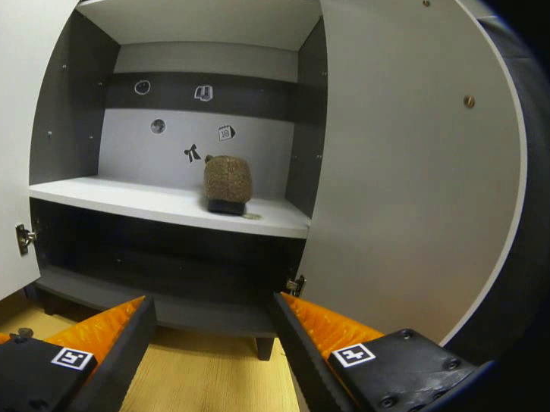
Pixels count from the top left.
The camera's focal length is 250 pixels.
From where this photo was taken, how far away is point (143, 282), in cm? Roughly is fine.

39 cm

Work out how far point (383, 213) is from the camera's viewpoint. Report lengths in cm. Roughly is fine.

19 cm

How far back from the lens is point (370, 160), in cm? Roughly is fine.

21 cm

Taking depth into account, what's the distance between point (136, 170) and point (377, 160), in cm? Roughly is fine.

55 cm

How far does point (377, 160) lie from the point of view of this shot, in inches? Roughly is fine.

8 in

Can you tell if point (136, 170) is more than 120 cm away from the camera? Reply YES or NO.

NO

